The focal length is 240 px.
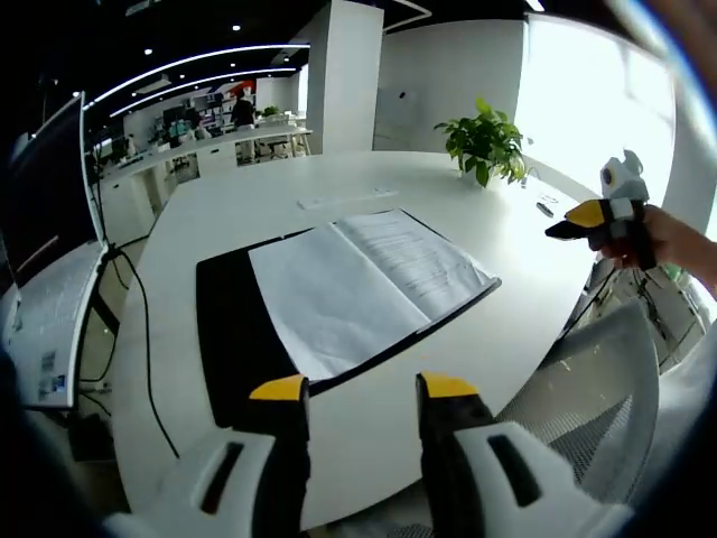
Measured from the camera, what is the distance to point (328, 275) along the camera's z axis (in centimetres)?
37.3

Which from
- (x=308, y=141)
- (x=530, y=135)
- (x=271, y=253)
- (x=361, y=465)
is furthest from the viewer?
(x=308, y=141)

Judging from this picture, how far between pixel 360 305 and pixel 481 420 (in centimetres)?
26.7

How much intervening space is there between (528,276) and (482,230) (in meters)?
0.183

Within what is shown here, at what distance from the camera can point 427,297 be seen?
0.338m

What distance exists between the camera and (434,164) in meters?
1.111

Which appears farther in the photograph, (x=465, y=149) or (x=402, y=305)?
(x=465, y=149)

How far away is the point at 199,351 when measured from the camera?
0.247m

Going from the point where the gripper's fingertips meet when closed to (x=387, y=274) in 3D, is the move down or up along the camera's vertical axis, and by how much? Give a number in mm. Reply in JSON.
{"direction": "up", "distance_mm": 51}

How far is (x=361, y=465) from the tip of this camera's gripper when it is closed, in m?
0.142

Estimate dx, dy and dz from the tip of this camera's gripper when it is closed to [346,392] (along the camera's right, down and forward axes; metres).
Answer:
(-0.020, 0.077, 0.117)

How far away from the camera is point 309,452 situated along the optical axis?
0.177 metres

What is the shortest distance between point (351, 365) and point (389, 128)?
3.808 m

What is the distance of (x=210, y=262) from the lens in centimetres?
38.7

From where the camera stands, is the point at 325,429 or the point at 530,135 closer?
the point at 325,429

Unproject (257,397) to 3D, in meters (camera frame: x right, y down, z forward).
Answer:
(-0.041, 0.051, 0.077)

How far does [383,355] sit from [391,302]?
0.275 feet

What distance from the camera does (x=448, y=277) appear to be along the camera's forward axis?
37.7 centimetres

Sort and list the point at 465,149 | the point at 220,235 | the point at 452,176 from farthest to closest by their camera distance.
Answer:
the point at 452,176, the point at 465,149, the point at 220,235

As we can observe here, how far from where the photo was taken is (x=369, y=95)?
2.489m

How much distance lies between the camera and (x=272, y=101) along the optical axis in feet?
16.760

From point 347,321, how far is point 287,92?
7.317 m

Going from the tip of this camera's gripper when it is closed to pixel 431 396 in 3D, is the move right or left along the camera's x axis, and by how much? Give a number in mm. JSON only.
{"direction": "right", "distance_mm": 27}

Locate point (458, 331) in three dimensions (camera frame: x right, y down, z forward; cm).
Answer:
(13.7, 8.7, 30.4)

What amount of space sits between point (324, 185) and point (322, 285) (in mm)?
463

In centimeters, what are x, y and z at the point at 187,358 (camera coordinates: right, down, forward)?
(-23.2, 11.9, 23.5)

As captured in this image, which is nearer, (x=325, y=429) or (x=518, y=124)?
(x=325, y=429)
